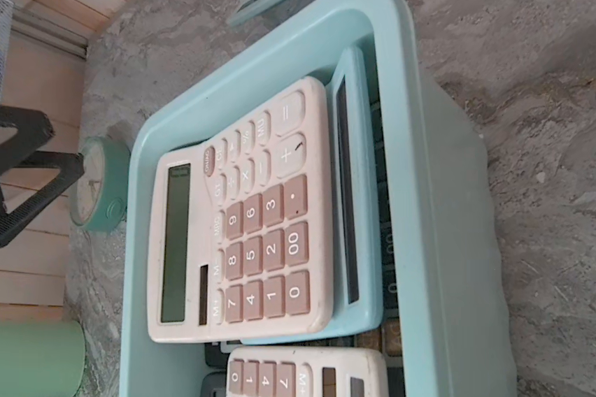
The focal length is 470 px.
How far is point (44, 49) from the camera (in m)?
0.825
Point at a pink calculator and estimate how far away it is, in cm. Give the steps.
Pixel: (241, 203)
Edge pixels: (239, 119), (239, 339)
Size in pixels = 339 − 119 = 220 px
Actual size ≈ 12.0 cm
Distance from the camera = focal length × actual size / size in pixels = 470 × 12.0 / 220 = 25.6 cm
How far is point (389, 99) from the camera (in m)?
0.181
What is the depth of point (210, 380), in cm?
30.9
